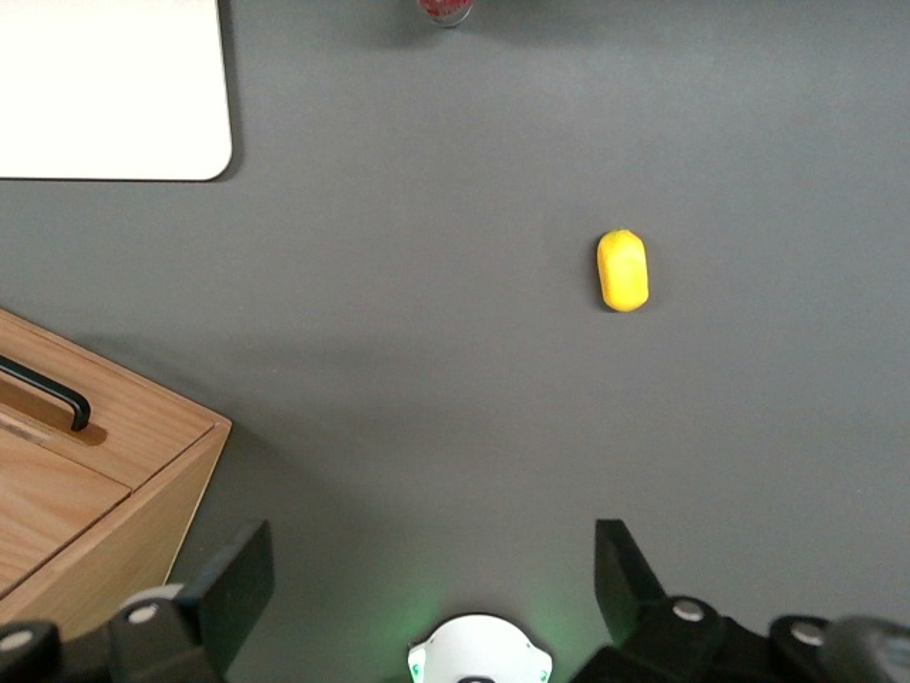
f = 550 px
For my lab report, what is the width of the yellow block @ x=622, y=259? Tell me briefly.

roughly 4.4 cm

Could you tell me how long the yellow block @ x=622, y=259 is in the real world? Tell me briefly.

It's about 8.0 cm long.

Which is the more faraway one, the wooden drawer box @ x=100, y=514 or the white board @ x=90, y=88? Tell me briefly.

That would be the white board.

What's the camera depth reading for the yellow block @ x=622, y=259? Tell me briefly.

That's 52.7 cm.

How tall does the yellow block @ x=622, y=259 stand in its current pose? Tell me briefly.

It stands 4.4 cm high.

